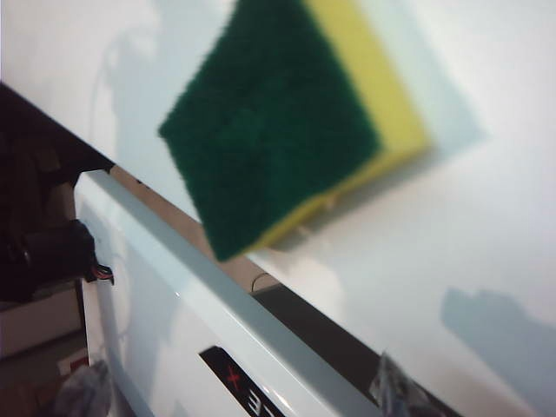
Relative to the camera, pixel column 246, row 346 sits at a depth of 24.2 centimetres.
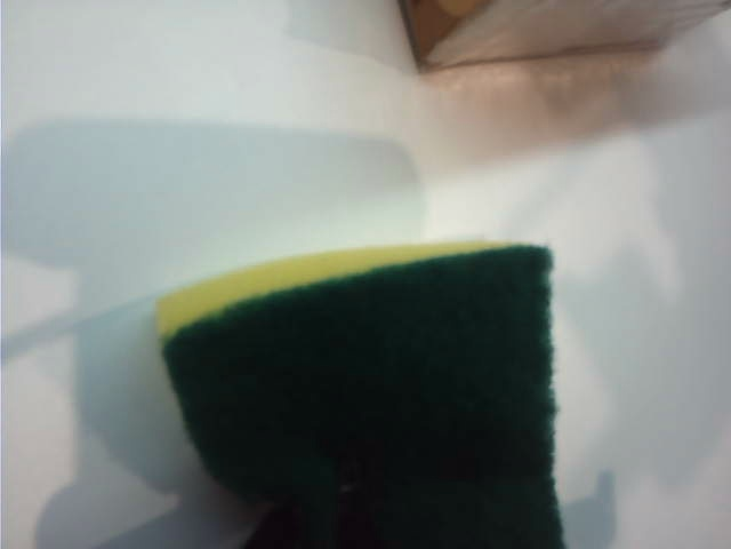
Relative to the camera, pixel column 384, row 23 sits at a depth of 12.1 centimetres.
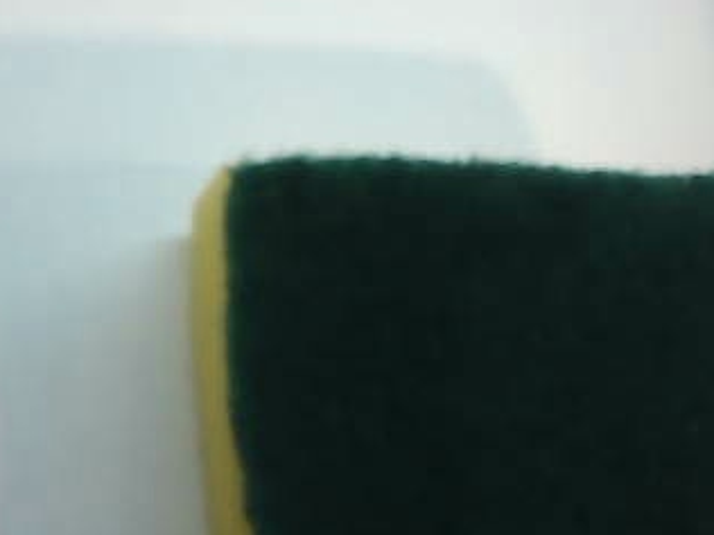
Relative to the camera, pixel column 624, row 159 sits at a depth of 14.7 centimetres.
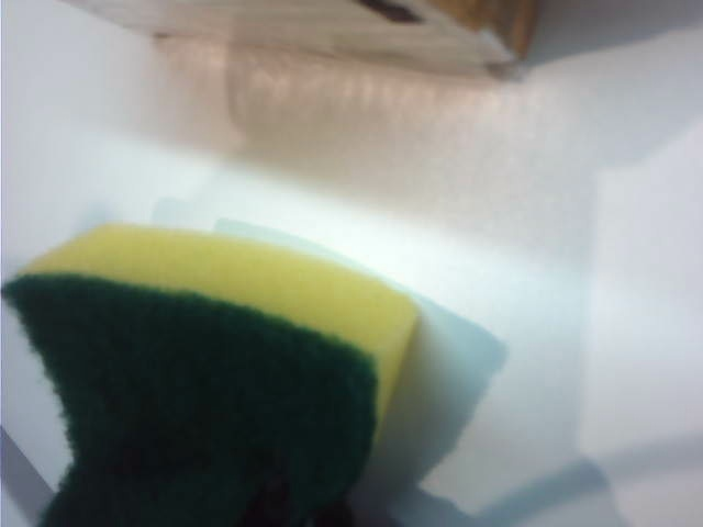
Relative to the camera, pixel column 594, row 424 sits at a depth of 7.0 centimetres.
